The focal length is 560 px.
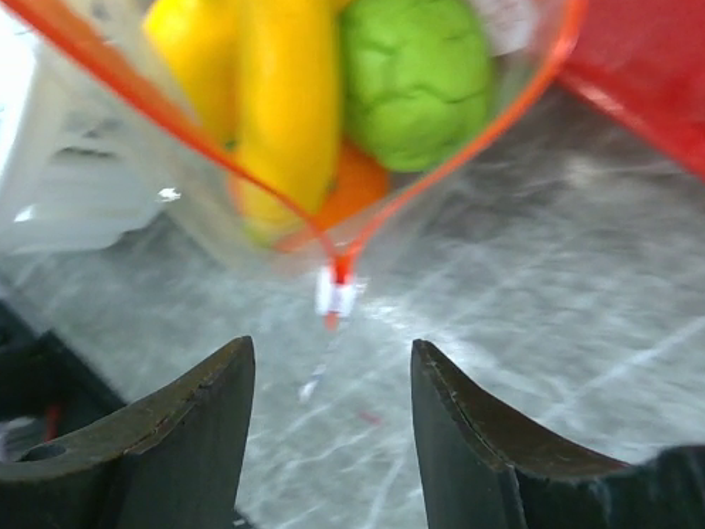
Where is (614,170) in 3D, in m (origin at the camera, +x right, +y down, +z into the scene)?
(0.141, -0.050, 0.300)

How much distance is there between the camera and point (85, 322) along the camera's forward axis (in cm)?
49.8

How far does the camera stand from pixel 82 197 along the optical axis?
36.3cm

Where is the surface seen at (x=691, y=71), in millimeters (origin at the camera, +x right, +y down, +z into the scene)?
(170, -97, 280)

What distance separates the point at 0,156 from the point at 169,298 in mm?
188

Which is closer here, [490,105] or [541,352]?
[490,105]

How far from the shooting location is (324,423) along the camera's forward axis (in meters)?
0.384

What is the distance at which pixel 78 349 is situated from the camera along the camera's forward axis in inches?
19.78

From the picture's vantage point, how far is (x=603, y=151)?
0.303 metres

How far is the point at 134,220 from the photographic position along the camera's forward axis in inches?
16.76

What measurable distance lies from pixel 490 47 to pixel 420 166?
5.0 centimetres

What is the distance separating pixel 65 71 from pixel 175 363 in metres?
0.238

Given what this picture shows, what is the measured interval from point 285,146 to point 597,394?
22.0 cm

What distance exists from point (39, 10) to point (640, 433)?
320mm

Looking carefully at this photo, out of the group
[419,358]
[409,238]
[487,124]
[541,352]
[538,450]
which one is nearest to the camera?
[538,450]

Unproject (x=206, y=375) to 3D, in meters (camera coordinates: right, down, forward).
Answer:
(-0.030, 0.022, 0.112)

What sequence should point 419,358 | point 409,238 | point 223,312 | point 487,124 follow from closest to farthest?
1. point 419,358
2. point 487,124
3. point 409,238
4. point 223,312

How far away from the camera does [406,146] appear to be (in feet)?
0.703

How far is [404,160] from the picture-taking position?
0.220 m

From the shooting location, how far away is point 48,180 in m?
0.332

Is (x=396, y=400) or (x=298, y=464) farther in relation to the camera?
(x=298, y=464)

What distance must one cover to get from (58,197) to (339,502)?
10.72 inches

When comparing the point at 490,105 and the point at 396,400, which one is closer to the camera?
the point at 490,105
